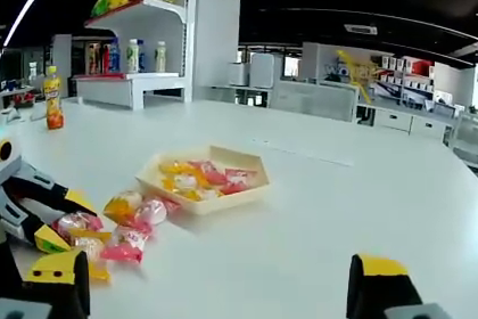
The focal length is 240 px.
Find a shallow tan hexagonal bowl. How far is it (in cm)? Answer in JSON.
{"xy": [223, 157], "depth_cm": 46.8}
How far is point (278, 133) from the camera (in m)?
0.745
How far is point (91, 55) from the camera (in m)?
1.369
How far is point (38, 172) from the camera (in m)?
0.259
